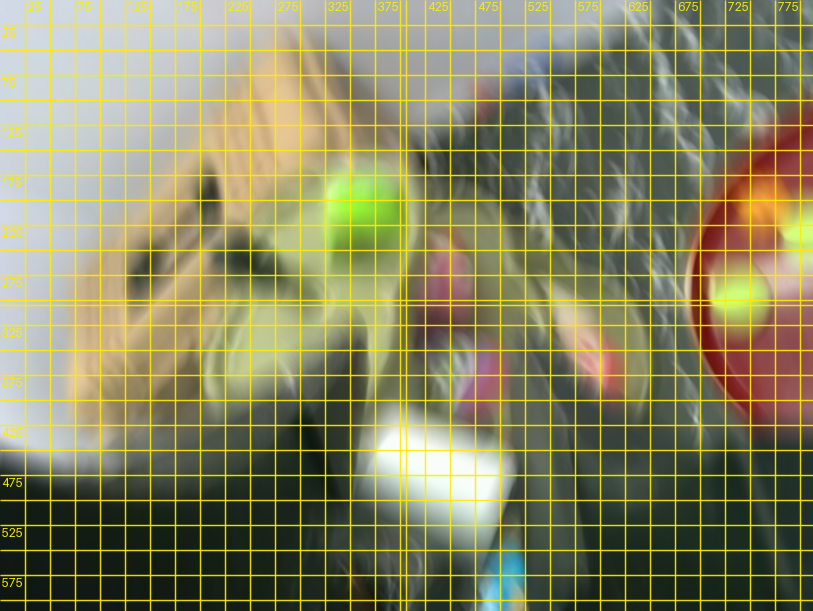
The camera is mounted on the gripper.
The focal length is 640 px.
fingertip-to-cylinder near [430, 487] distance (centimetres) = 4.2
